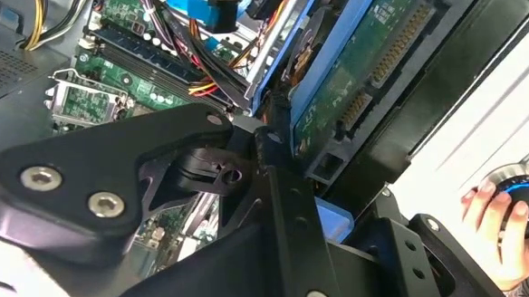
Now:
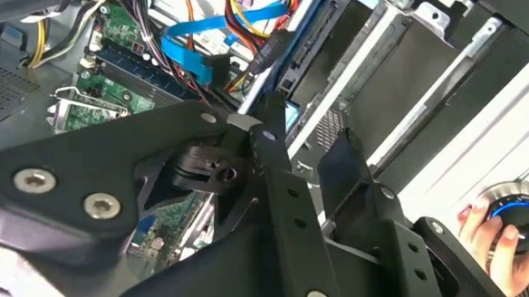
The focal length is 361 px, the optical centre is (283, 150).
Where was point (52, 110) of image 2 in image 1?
[51, 92]
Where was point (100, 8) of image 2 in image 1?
out of view
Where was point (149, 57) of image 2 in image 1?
[149, 37]
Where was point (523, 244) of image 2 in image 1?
out of view
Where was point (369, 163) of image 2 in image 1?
hidden
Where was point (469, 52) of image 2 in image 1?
hidden
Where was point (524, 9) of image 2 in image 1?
out of view
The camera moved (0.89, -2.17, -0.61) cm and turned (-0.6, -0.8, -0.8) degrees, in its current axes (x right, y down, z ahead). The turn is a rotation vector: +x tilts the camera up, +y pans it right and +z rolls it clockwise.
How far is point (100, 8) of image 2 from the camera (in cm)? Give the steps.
Same point in image 1: out of view, so can't triangulate
Estimated depth ≈ 31.9 cm
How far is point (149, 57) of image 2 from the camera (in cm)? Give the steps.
Same point in image 1: (149, 37)
Lens distortion: small
Corrected for the turn = (149, 37) rotated by (0.6, 0.8, 0.8) degrees = (156, 32)
Disparity in y = 32 - 57 = -25 px
Pixels from centre = 32 - 150 = -118 px
Depth = (focal length * move down - pixels from centre * move ahead) / disparity = (361 * (-2.17) - (-118) * (-0.61)) / (-25) = (-783.37 - 71.98) / (-25) = -855.35 / (-25) = 34.2 cm
